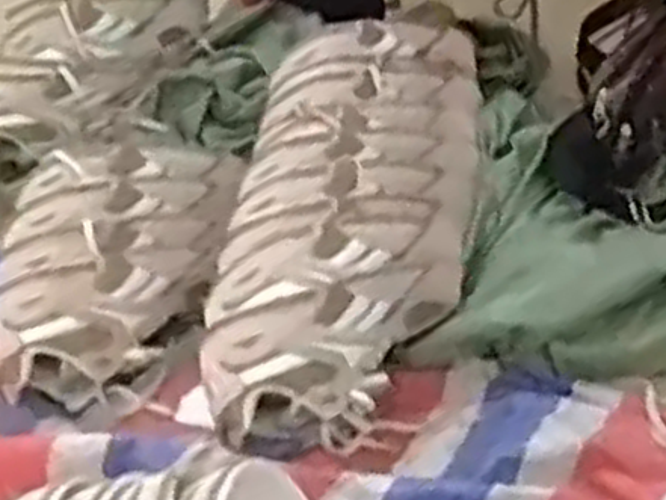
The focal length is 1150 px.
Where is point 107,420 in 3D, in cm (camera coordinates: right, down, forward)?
(-20.9, 15.9, 107.5)

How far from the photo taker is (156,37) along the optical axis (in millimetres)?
1420

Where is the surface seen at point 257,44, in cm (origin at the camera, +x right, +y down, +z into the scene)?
(-9.0, -24.6, 138.0)

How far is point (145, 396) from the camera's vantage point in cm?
109.1

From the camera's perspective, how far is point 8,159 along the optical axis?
139.9 centimetres

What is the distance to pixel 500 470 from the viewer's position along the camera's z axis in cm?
95.7

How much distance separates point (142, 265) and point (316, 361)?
215mm

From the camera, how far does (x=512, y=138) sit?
1.18 meters

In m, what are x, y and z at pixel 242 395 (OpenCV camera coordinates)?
(-0.075, 0.120, 0.958)

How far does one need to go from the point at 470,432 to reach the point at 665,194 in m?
0.39

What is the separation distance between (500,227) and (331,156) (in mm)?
189

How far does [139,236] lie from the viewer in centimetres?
109.1

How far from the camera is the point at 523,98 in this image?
4.206 ft

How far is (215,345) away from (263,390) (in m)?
0.06

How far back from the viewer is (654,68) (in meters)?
1.13

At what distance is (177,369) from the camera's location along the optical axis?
3.615 ft

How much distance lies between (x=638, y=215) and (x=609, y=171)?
56 millimetres

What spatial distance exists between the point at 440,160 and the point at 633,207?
8.20 inches
